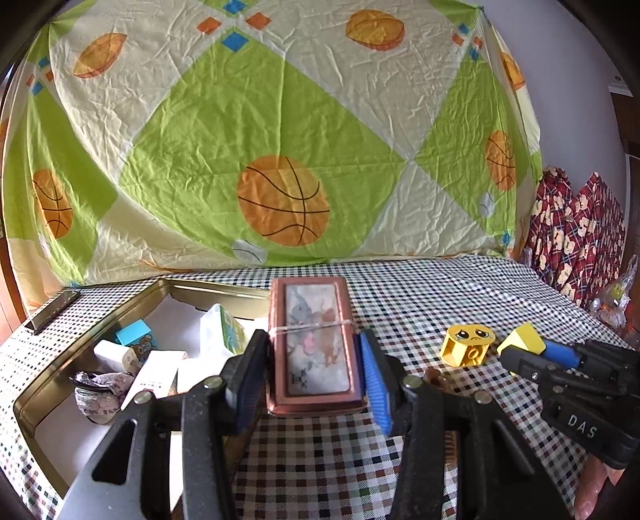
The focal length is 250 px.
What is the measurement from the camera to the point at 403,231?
1.503ft

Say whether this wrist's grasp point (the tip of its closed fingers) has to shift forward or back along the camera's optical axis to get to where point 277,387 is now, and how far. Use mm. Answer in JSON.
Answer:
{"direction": "back", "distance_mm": 36}

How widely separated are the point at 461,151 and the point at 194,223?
1.829 ft

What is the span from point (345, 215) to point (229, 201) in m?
0.200

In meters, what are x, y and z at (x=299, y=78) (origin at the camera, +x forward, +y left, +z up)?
(0.310, 0.022, 0.324)

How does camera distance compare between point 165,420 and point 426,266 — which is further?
point 426,266

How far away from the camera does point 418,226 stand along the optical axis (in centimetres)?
45.8

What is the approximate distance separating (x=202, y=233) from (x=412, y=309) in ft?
1.195

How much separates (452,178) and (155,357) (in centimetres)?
57.8

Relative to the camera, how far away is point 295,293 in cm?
12.5

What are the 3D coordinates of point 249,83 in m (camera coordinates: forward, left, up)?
(0.298, 0.102, 0.307)

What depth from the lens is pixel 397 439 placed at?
0.148 meters

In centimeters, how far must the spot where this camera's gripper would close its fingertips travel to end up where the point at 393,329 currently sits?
18.8

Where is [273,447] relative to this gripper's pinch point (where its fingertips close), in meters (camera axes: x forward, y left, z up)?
(0.014, 0.029, -0.093)

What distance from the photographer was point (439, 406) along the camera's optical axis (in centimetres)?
6.2

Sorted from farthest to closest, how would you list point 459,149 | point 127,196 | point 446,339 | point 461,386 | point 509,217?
1. point 509,217
2. point 459,149
3. point 127,196
4. point 446,339
5. point 461,386

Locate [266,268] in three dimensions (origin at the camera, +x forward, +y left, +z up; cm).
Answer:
(46.3, 8.9, 1.0)

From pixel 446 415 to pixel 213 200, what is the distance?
40.3 cm

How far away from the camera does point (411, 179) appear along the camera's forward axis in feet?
1.368

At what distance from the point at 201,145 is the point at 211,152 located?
22 mm

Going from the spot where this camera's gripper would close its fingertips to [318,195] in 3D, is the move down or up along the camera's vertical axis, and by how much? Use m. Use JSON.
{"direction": "up", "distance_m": 0.165}

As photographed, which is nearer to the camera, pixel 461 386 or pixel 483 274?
pixel 461 386

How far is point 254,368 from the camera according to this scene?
0.287 feet

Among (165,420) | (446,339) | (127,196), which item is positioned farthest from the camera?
(127,196)

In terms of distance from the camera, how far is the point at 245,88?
0.985 ft

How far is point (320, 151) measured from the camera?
36.8cm
